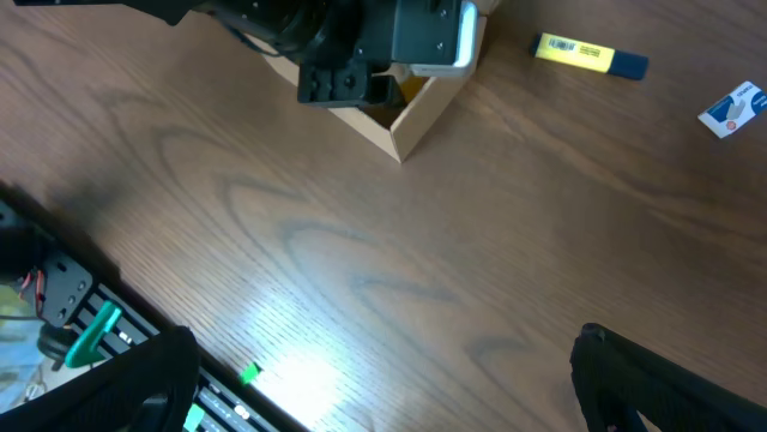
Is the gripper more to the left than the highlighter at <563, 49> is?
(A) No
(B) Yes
(B)

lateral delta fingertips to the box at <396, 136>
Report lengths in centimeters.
right: 1.2 cm

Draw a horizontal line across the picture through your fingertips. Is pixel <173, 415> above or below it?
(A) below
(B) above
(A)

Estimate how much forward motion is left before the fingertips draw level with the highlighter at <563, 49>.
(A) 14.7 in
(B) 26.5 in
(A)

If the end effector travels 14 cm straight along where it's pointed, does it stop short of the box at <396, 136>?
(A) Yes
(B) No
(A)

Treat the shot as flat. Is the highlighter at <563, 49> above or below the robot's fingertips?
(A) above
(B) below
(A)

